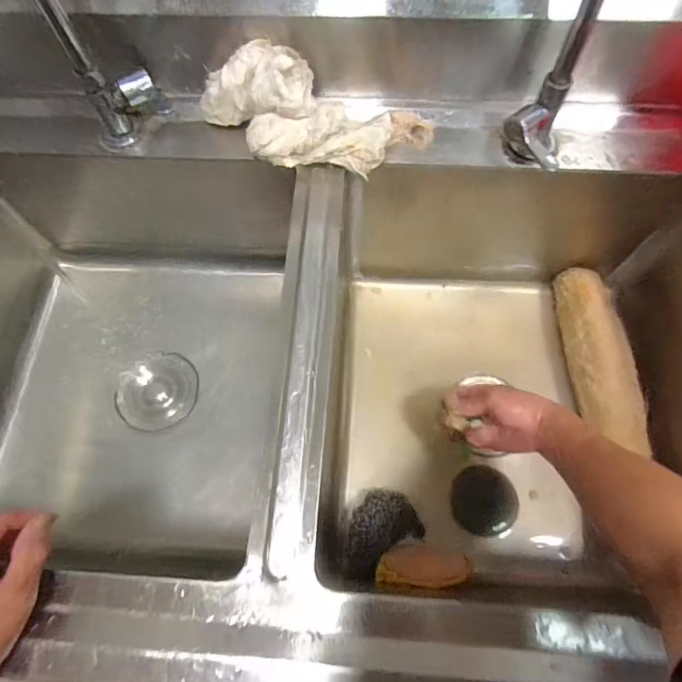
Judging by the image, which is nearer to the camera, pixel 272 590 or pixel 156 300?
pixel 272 590

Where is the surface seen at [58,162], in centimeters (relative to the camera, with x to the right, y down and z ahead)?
(-39.4, -25.0, 63.9)

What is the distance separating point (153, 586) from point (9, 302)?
447 mm

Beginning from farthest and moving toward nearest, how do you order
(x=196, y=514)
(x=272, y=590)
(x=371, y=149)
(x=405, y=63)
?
(x=196, y=514) > (x=405, y=63) > (x=371, y=149) > (x=272, y=590)

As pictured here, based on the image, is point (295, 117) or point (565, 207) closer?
point (295, 117)

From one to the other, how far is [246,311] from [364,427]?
9.14 inches

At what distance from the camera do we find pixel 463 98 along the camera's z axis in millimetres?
515

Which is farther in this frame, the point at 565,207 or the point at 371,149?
the point at 565,207

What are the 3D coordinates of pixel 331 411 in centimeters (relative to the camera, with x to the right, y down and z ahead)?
(-1.2, 9.2, 59.9)

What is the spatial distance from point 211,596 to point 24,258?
51.4 cm

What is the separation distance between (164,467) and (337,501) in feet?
0.741

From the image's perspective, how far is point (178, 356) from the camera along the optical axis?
61.0 cm

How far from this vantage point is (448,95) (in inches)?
20.35

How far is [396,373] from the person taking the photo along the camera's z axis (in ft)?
2.063

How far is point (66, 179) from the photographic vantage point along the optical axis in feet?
2.135

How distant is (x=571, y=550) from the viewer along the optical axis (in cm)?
53.6

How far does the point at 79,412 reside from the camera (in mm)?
588

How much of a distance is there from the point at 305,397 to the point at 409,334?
30.2cm

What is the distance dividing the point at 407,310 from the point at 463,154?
9.03 inches

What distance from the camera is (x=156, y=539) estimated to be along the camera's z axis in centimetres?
54.3

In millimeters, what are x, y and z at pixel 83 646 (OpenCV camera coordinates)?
(-182, 216, 324)

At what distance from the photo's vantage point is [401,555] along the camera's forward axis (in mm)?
506

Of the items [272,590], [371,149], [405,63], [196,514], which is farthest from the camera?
[196,514]
